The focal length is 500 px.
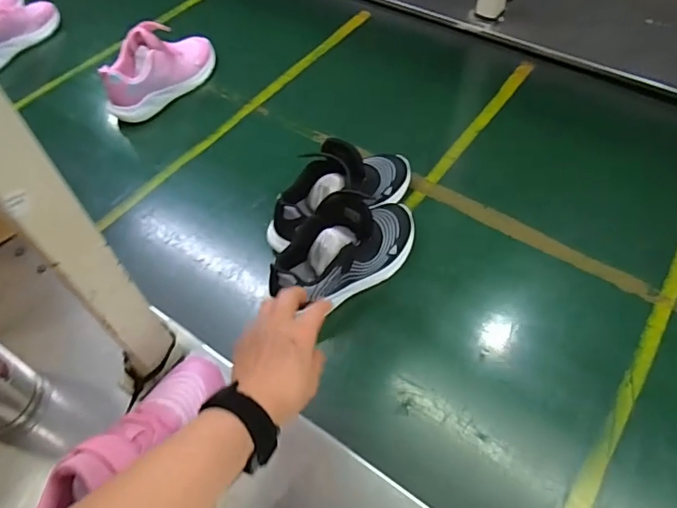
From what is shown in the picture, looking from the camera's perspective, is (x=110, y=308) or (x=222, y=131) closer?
(x=110, y=308)

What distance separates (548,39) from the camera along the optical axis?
1.177 meters

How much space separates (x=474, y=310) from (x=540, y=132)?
19.55 inches

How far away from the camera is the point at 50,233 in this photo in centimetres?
35.6

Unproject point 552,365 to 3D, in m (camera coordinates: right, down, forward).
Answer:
(0.259, 0.136, 0.609)

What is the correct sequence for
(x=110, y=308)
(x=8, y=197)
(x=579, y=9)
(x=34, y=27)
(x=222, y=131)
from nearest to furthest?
(x=8, y=197)
(x=110, y=308)
(x=222, y=131)
(x=34, y=27)
(x=579, y=9)

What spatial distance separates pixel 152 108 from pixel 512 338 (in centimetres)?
68.9

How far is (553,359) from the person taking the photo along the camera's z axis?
0.610 metres

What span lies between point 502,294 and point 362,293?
0.186 metres

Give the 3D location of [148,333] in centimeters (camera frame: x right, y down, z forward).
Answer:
(-19.0, 7.9, 50.1)

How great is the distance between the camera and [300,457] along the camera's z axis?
1.673ft

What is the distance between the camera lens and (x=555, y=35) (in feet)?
3.848

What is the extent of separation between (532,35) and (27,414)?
1230 millimetres

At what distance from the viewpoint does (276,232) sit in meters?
0.680

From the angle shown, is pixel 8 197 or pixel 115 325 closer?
pixel 8 197

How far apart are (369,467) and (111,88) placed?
2.264 feet

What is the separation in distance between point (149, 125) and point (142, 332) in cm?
51.5

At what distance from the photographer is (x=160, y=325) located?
514 millimetres

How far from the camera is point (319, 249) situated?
2.026 feet

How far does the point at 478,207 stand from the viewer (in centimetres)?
74.4

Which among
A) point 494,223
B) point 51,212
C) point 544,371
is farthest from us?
point 494,223

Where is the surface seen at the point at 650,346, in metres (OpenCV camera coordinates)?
(0.378, 0.112, 0.608)

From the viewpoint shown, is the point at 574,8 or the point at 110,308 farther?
the point at 574,8
